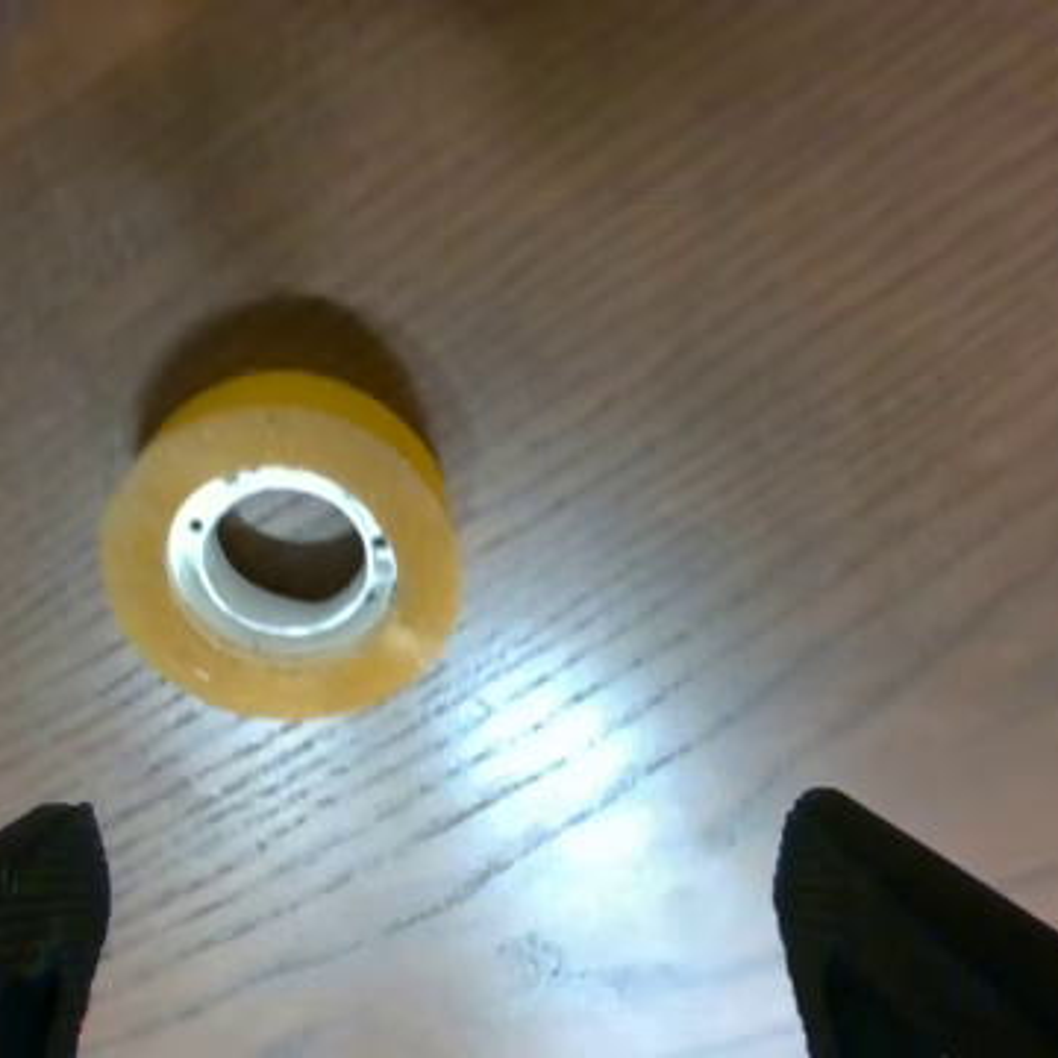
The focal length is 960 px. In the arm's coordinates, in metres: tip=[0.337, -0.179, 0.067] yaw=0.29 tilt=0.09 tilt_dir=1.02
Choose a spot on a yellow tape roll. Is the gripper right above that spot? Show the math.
Yellow tape roll: pixel (289, 659)
Going straight down, the gripper lands at: (409, 606)
Gap right in the image ≈ -0.020 m
Gap up in the image ≈ -0.010 m
Image right, in the arm's axes = (cos(yaw), sin(yaw)) = (cos(0.29), sin(0.29)) = (0.958, 0.286)
Image up, in the arm's axes = (-sin(yaw), cos(yaw)) = (-0.286, 0.958)
Move = gap right · image right + gap up · image up = -0.020 · (0.958, 0.286) + (-0.010) · (-0.286, 0.958) = (-0.016, -0.015) m
Target = tip + move = (0.337, -0.179) + (-0.016, -0.015) = (0.321, -0.194) m
Distance to move = √((-0.016)² + (-0.015)²) = 0.022 m
Lined up (within 0.02 m)? 0.022 ≥ 0.02, so no
